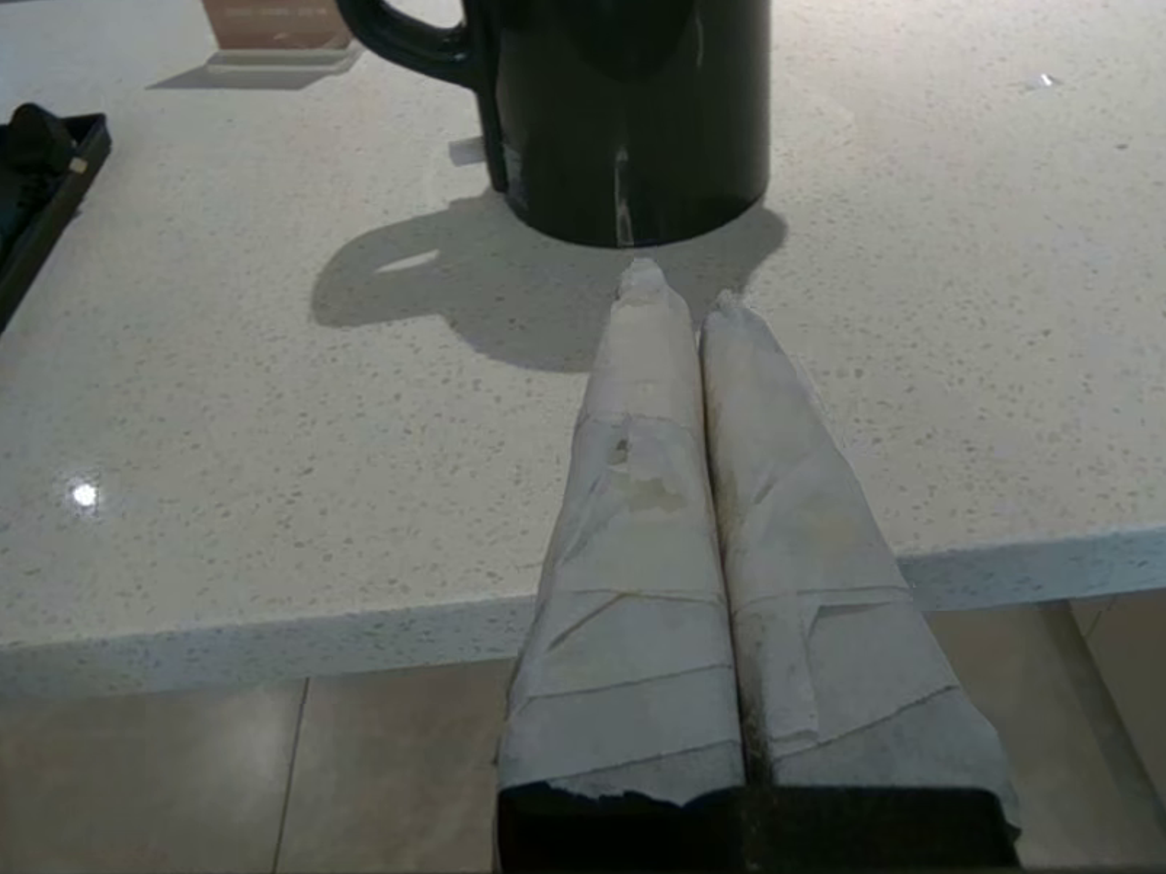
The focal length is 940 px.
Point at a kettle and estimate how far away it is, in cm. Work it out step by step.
Pixel: (611, 41)
Endpoints: (381, 57), (769, 57)
Size in pixels = 769 - 381 = 388 px
Actual size ≈ 17.1 cm
Depth = focal length · actual size / size in pixels = 940 · 17.1 / 388 = 41.4 cm
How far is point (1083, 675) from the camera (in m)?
1.111
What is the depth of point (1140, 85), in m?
0.514
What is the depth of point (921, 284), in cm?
41.2
